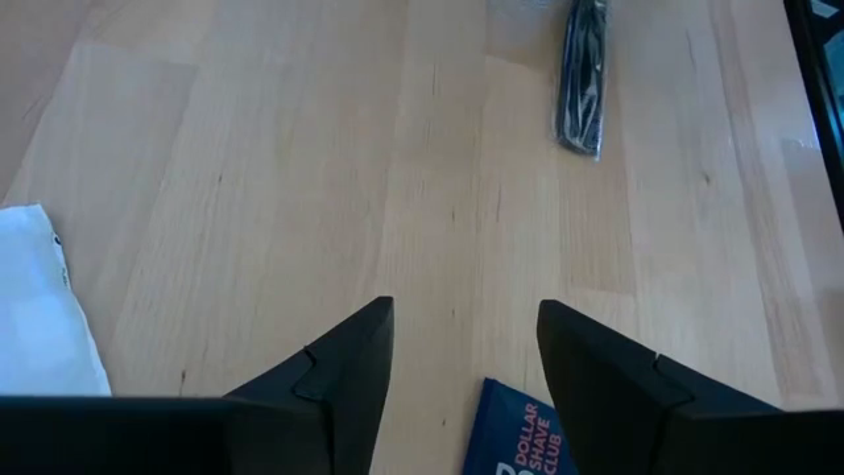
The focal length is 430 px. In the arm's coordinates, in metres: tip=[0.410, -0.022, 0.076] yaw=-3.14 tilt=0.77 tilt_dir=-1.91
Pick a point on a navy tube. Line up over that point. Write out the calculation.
Navy tube: at (521, 442)
Spot straight below the gripper: (393, 351)
Offset right in the image ≈ 0.053 m
Offset up in the image ≈ -0.035 m
Image right, in the arm's axes = (cos(yaw), sin(yaw)) = (cos(-3.14), sin(-3.14)) = (-1.000, -0.002)
Image up, in the arm's axes = (-sin(yaw), cos(yaw)) = (0.002, -1.000)
Move = offset right × image right + offset up × image up = 0.053 × (-1.000, -0.002) + (-0.035) × (0.002, -1.000) = (-0.053, 0.035) m
Target = tip + move = (0.410, -0.022) + (-0.053, 0.035) = (0.357, 0.013) m
Distance to move = √((-0.053)² + 0.035²) = 0.064 m
Lined up already (within 0.02 m)? 0.064 ≥ 0.02, so no
